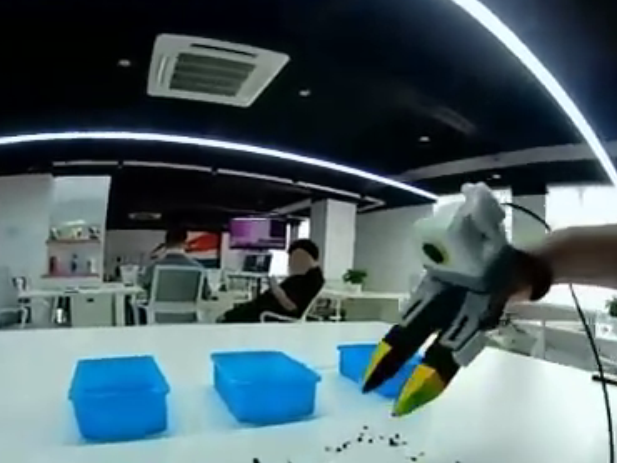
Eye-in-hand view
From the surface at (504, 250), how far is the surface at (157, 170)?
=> Looks like 4.98 metres.
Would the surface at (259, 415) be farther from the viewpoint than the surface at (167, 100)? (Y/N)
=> N
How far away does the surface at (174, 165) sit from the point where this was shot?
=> It's roughly 4.55 metres from the lens.
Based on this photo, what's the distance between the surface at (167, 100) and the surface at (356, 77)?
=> ~1.68 metres
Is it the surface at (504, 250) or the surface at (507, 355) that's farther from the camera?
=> The surface at (507, 355) sits farther back.
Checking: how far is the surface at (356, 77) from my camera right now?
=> Roughly 2.70 metres.
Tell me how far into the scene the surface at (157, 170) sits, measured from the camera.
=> It's about 4.60 metres away.
